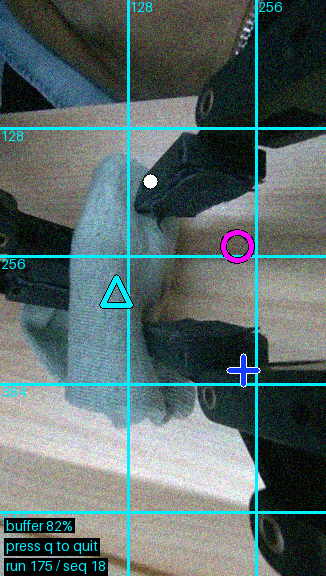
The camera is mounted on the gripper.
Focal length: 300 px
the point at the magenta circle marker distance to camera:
12.4 centimeters
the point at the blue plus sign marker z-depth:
6.2 centimeters
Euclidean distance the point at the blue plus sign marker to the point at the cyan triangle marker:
4.3 centimeters
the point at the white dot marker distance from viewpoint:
8.5 centimeters
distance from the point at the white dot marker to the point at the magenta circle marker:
5.5 centimeters
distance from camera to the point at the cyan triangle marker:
8.6 centimeters
